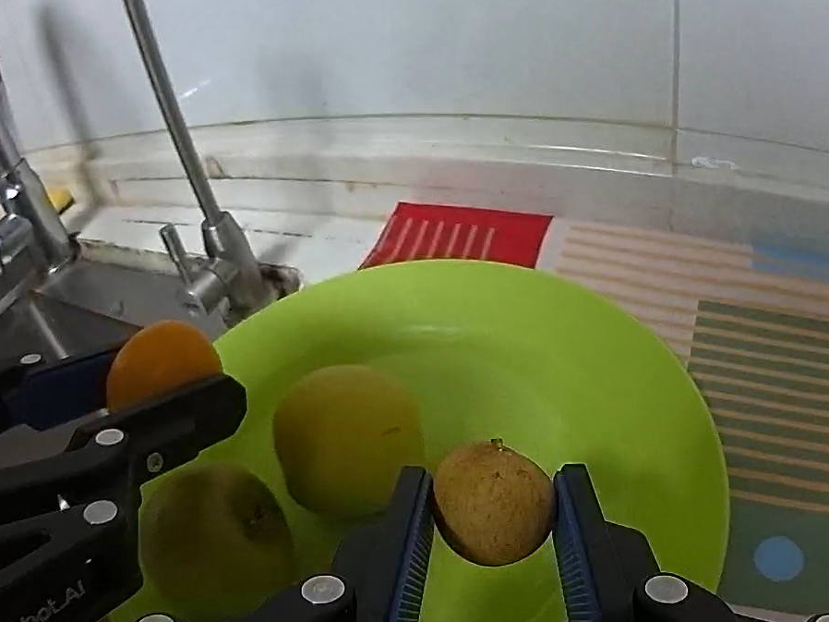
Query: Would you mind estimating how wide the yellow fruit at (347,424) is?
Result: about 4.6cm
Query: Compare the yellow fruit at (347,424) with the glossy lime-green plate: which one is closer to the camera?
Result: the yellow fruit
